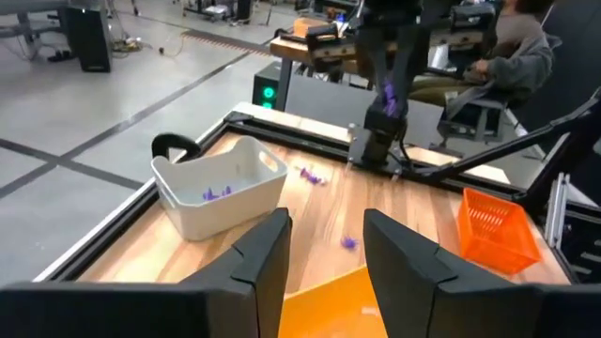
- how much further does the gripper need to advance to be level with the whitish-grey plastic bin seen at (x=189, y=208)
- 27.6 cm
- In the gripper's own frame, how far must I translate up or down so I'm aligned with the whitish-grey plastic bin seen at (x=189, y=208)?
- down 13.5 cm
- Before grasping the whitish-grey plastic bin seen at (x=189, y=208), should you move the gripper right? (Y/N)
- N
